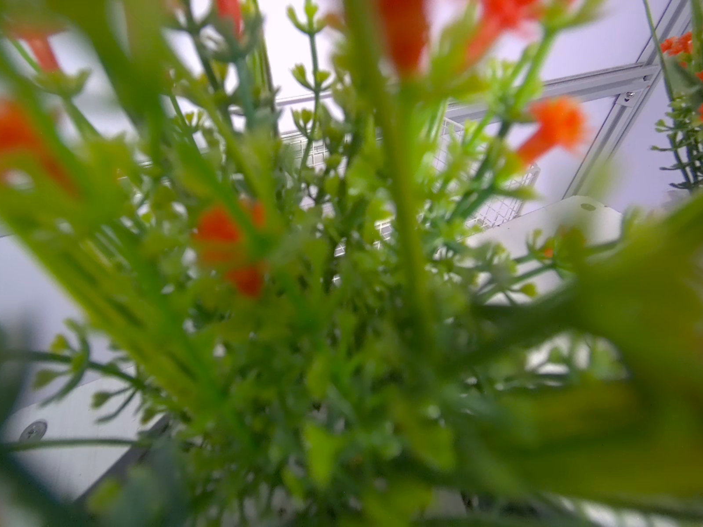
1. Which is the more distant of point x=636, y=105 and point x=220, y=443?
point x=636, y=105
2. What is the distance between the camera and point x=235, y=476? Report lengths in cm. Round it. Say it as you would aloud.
eight centimetres
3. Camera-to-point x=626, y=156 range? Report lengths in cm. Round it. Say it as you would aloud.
sixty centimetres
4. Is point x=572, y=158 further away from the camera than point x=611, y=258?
yes
